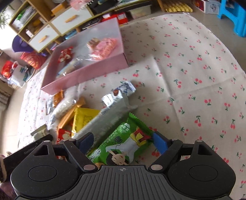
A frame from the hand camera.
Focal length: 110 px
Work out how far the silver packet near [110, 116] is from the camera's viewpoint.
17.3cm.
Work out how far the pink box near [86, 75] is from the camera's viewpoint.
25.5cm.
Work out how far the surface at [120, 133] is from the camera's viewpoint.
15.3cm.
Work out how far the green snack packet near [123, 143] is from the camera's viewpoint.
13.7cm.
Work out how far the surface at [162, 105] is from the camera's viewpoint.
19.2cm.
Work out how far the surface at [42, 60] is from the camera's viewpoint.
116.3cm.
